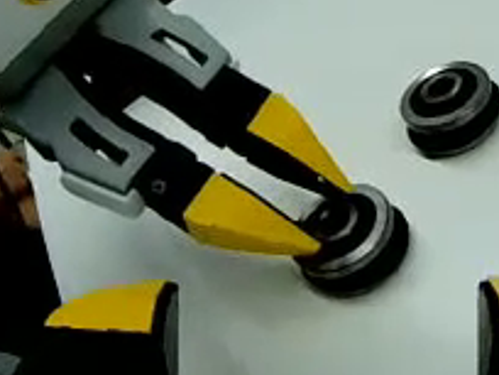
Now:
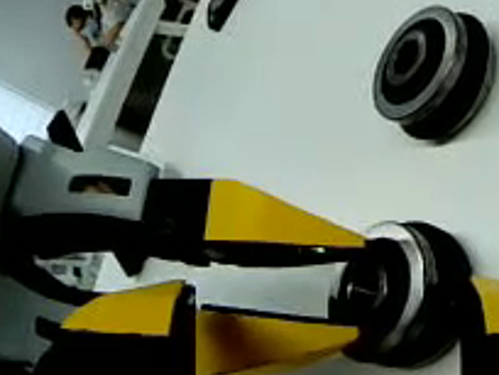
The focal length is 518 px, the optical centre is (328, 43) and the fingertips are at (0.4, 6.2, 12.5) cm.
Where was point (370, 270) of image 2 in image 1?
[344, 210]
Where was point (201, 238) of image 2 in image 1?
[243, 127]
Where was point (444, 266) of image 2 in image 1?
[394, 237]
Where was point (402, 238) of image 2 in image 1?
[377, 203]
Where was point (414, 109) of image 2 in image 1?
[426, 124]
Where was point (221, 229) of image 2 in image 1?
[260, 128]
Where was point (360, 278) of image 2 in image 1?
[334, 211]
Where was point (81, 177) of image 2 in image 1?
[166, 32]
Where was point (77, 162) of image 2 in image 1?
[165, 19]
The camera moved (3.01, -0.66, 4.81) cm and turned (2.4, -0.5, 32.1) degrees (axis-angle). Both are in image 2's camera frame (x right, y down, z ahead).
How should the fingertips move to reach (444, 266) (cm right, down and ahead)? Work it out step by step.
In image 1: (394, 237)
Lens distortion: too large to triangulate
Depth by eye ≈ 12.3 cm
Right of the camera ≈ 3.0 cm
Down from the camera ≈ 5.8 cm
Offset = (right, down, depth) - fingertips = (3.0, 5.8, 12.3) - (0.4, 6.2, 12.5) = (2.6, -0.4, -0.2) cm
Between the fingers? maybe
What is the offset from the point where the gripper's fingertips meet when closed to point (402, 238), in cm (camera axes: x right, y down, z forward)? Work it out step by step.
In image 1: (377, 203)
Lens distortion: too large to triangulate
Depth by eye ≈ 13.1 cm
Right of the camera ≈ 2.0 cm
Down from the camera ≈ 5.2 cm
Offset = (right, down, depth) - fingertips = (2.0, 5.2, 13.1) - (0.4, 6.2, 12.5) = (1.6, -1.0, 0.6) cm
Between the fingers? maybe
